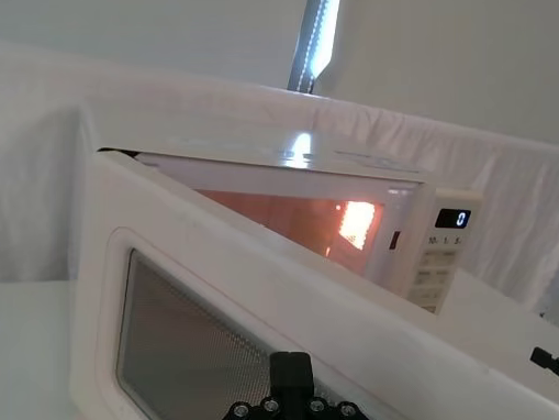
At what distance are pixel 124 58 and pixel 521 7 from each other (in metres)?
0.991

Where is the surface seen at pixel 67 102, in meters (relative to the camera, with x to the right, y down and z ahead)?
(-0.290, -0.147, 0.583)

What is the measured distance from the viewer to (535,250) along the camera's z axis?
1.251 metres

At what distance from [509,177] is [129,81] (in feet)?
2.998

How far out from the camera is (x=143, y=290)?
31.3 centimetres

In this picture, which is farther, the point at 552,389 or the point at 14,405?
the point at 14,405

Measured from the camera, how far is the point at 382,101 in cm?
108.7

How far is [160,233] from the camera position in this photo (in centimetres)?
28.2

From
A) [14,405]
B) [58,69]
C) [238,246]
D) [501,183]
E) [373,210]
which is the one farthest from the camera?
[501,183]

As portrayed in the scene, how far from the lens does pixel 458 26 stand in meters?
1.077

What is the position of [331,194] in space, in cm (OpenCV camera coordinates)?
(5.2, -1.6, 44.6)

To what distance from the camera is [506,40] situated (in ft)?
3.749

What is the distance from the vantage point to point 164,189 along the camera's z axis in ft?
0.917

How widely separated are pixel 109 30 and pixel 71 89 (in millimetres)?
274

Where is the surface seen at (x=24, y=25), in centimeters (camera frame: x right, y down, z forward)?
(-43.9, -31.8, 72.8)

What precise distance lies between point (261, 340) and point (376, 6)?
938 millimetres

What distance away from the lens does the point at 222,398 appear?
0.888 feet

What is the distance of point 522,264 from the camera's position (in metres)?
1.247

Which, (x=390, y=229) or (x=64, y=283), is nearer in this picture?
(x=390, y=229)

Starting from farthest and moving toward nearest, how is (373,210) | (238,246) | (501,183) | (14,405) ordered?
(501,183)
(373,210)
(14,405)
(238,246)

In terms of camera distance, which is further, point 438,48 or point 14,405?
point 438,48

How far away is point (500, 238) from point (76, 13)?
110.5 cm

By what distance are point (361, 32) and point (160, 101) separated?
0.563m
